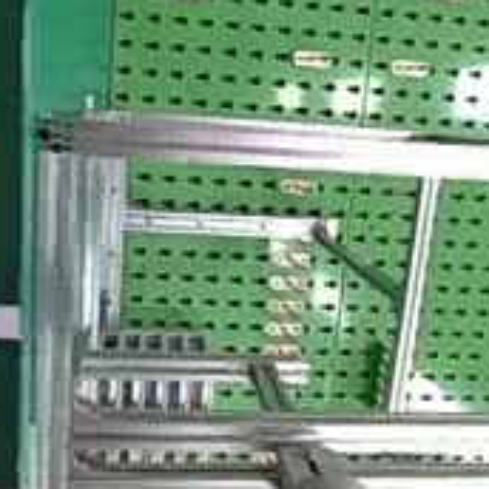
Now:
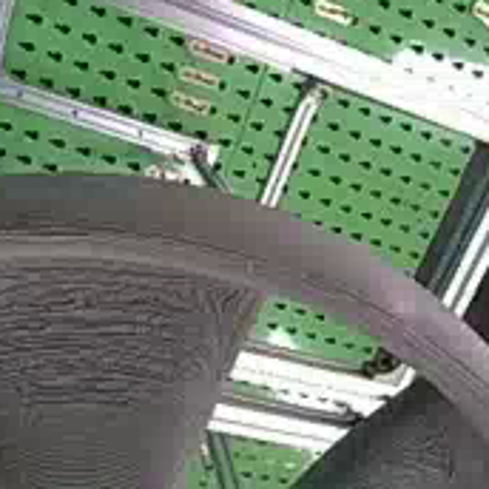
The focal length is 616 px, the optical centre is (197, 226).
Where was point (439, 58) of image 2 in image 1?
out of view
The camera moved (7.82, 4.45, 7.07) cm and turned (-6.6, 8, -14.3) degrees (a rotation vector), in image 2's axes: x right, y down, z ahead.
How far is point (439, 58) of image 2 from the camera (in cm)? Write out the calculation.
Same point in image 1: out of view, so can't triangulate
Estimated depth ≈ 121.9 cm
